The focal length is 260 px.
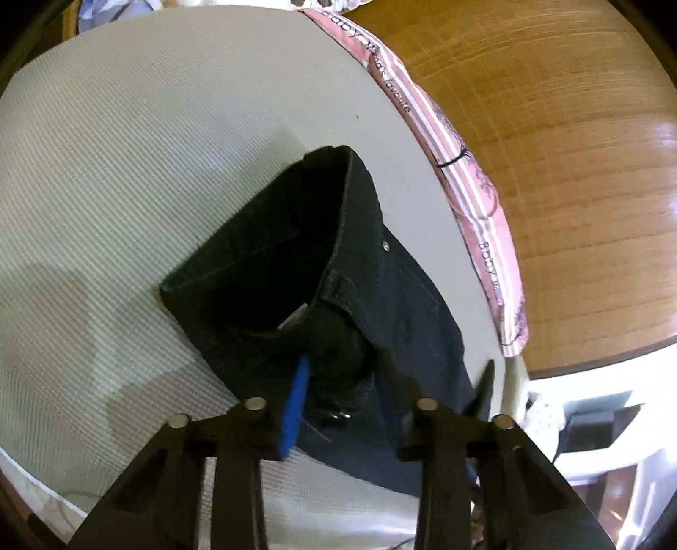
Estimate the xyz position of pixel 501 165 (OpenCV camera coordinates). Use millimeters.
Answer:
(414, -309, 520)

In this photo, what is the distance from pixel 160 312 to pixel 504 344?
0.86 meters

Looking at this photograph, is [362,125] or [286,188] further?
[362,125]

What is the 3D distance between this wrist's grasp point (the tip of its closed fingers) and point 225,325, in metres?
0.06

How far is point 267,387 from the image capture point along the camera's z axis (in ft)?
0.27

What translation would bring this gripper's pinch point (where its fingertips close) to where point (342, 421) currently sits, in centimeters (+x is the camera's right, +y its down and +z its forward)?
(0.3, 7.1, 5.3)

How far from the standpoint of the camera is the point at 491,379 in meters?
0.55

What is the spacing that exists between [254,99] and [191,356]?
219mm

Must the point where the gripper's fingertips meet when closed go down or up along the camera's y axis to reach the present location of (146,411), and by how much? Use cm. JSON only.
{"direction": "down", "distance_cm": 3.4}

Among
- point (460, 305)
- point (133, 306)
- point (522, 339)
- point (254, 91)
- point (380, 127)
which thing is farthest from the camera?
point (522, 339)

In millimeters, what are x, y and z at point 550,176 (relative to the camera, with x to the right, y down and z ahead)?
(540, -281, 457)

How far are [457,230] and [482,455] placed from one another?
51.4 cm

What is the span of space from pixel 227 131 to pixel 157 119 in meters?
0.06

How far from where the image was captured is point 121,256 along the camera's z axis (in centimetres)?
10.5

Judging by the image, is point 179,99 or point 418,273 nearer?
point 179,99

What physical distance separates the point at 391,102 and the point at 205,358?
0.49 metres

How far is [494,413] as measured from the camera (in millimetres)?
642

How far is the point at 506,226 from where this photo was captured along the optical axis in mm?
514

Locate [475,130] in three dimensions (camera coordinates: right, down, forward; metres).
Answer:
(0.335, -0.383, 0.492)

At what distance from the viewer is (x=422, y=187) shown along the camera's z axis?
402mm

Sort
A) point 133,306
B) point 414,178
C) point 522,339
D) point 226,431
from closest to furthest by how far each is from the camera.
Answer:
point 226,431, point 133,306, point 414,178, point 522,339

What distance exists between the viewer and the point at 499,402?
27.30 inches

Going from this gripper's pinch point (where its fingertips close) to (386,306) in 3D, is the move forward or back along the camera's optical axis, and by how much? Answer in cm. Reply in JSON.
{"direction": "forward", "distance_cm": 12.0}

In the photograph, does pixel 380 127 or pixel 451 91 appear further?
pixel 451 91

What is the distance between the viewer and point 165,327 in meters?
0.12

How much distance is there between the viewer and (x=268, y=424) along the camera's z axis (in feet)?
0.22

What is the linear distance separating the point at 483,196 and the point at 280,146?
0.44m
